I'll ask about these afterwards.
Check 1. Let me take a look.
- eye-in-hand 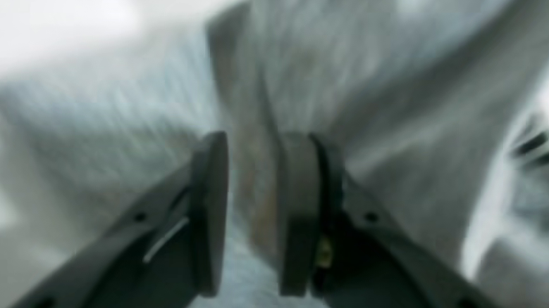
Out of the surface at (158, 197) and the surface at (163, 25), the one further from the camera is the surface at (163, 25).
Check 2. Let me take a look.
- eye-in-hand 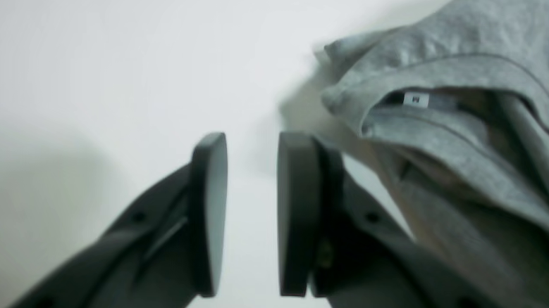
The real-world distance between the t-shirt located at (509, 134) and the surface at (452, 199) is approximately 0.05 metres.
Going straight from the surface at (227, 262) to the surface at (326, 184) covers 0.13 metres.
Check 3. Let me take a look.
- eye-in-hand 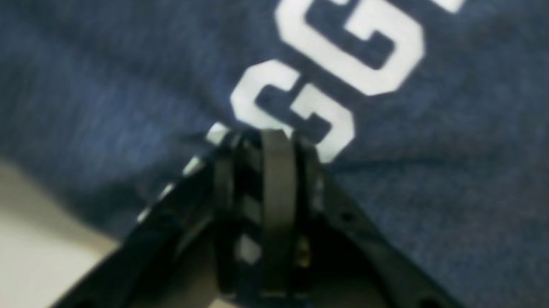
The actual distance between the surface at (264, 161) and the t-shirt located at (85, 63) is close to 0.06 metres.
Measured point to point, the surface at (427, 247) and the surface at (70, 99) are 0.12 metres apart.
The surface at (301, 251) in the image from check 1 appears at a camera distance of 0.09 metres.
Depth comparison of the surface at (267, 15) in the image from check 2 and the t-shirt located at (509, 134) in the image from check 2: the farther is the surface at (267, 15) in the image from check 2.
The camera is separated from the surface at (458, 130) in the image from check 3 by 0.12 metres.
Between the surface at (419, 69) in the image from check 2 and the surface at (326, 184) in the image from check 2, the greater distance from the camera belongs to the surface at (419, 69) in the image from check 2.
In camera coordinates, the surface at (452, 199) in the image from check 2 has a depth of 0.21 metres.
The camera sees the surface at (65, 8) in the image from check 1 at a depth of 0.14 metres.
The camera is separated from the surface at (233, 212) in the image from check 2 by 0.21 metres.
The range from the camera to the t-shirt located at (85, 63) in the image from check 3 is 0.11 metres.
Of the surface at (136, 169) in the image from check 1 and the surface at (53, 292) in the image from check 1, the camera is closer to the surface at (53, 292) in the image from check 1.
